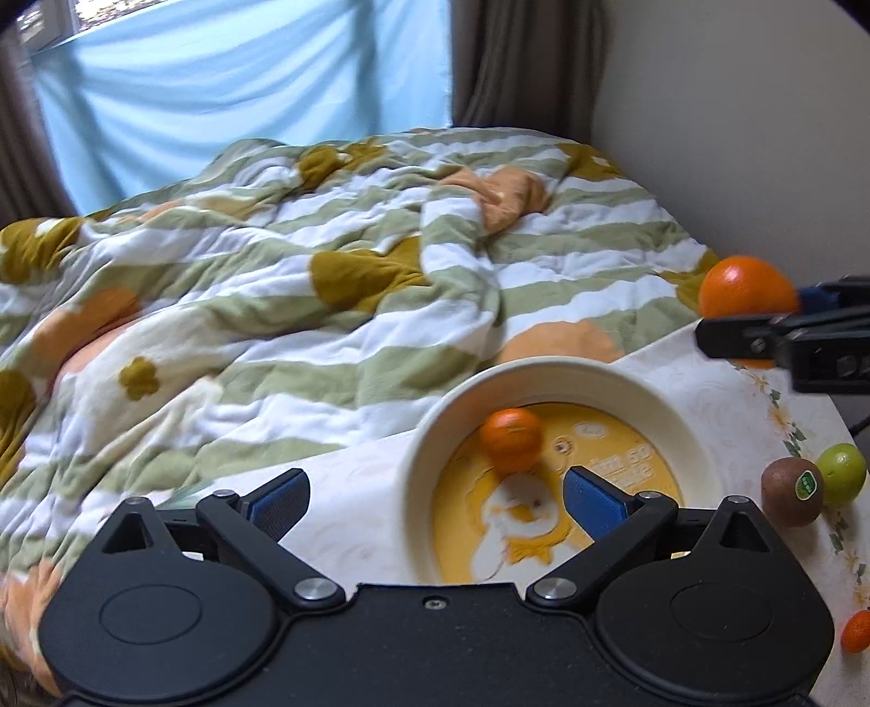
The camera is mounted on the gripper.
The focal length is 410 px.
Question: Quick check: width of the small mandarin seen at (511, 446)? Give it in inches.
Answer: 1.4 inches

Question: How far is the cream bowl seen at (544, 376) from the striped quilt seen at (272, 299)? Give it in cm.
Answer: 42.8 centimeters

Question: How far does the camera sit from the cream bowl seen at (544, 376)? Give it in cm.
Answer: 24.6 centimeters

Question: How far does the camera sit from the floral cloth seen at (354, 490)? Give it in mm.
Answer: 233 millimeters

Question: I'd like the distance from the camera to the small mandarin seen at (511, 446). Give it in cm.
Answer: 21.6 centimeters

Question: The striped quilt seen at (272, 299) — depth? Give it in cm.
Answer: 53.3 centimeters

